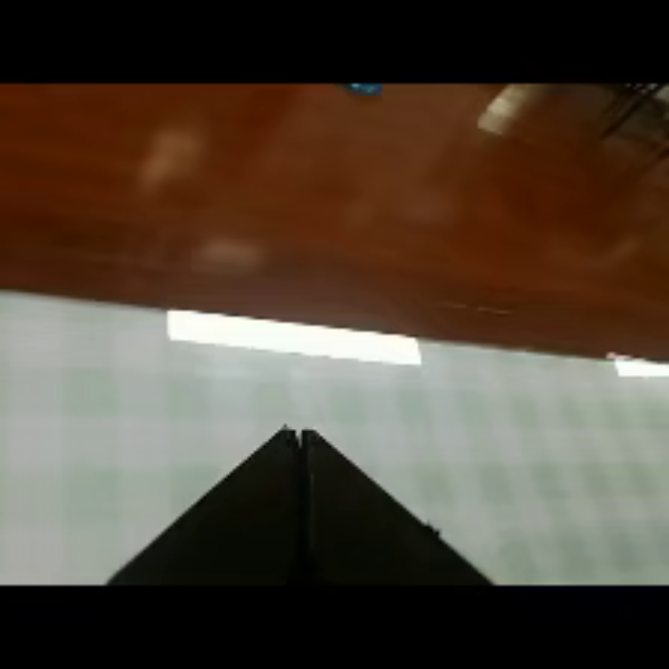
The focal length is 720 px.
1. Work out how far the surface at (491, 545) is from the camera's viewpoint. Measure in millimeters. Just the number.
642
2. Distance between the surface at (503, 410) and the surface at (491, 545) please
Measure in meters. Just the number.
0.154
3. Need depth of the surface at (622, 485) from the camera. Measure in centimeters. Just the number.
77.5
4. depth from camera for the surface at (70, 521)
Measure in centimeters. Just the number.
47.3
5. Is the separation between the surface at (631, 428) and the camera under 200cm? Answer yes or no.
yes
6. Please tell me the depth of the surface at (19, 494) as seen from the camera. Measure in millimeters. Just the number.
465
